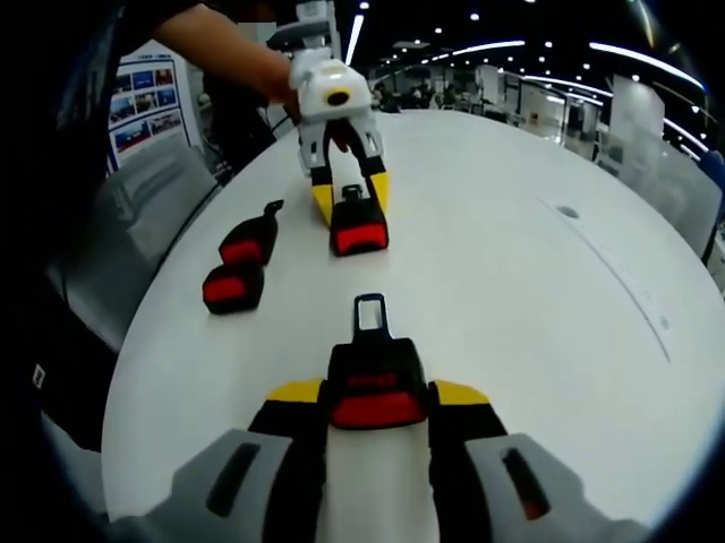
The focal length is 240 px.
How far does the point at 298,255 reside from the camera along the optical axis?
227mm

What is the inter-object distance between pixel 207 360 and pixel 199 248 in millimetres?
194

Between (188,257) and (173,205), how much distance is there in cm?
19.3

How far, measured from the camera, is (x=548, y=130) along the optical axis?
11.359 ft

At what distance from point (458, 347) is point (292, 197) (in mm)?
309

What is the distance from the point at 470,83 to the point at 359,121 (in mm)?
5988

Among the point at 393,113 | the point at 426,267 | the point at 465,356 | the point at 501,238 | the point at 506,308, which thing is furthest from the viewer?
the point at 393,113

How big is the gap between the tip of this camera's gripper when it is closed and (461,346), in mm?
59

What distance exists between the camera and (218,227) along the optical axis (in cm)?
30.1

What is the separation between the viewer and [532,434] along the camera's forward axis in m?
0.090

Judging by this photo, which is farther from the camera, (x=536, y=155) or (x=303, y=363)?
(x=536, y=155)

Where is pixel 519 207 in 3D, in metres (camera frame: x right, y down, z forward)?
(0.199, -0.092, 0.266)

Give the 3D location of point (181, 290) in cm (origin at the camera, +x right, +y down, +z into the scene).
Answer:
(-21.4, 1.6, 20.7)

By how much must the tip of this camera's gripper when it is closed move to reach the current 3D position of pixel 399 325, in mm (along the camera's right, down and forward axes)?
(15, -28, 33)

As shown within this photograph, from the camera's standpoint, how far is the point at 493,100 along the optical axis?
389.1cm

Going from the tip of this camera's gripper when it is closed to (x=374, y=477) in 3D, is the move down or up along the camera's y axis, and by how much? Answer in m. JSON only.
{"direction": "down", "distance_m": 0.041}

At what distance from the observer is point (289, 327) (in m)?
0.165

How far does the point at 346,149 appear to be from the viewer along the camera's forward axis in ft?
0.954

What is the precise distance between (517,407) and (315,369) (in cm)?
12.7

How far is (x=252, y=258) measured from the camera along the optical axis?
20.2cm

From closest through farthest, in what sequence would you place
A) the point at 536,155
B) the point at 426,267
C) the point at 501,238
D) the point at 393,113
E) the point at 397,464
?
the point at 397,464, the point at 426,267, the point at 501,238, the point at 536,155, the point at 393,113

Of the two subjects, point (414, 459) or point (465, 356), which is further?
point (465, 356)

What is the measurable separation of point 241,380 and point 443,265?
7.13 inches

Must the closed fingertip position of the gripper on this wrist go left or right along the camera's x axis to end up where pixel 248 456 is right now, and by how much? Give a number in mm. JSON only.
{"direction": "left", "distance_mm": 40}

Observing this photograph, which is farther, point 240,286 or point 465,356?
point 240,286

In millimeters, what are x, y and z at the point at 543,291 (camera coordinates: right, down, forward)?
(146, 13, 164)

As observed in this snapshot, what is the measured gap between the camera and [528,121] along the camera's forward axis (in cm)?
376.1
